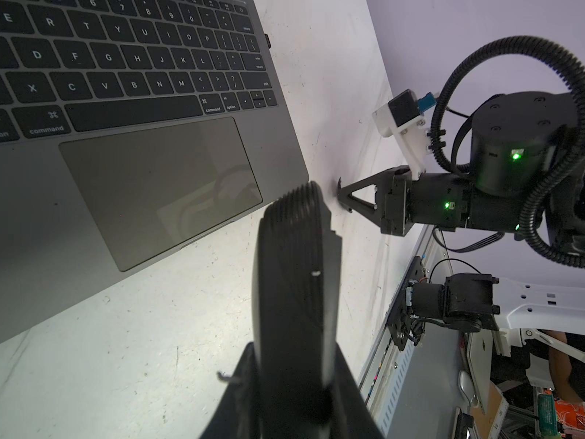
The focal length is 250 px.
Input: What's the camera's distance to the spot at x=126, y=413 (cm)? No need to be exact.
Output: Approximately 17 cm
Input: What's the camera's distance to the spot at x=259, y=79 (cm)? No need to be exact.
Output: Approximately 27 cm
Input: What's the camera's distance to the spot at x=365, y=146 (cm)? No need to be exact.
Output: Approximately 45 cm
Input: What's the camera's distance to the spot at x=582, y=162 (cm)? No need to be exact.
Output: Approximately 19 cm
Input: What's the camera's distance to the spot at x=40, y=141 (cm)? No need to be exact.
Output: Approximately 15 cm
Input: What's the camera's distance to the spot at x=171, y=404 (cm)? No need to be exact.
Output: Approximately 19 cm
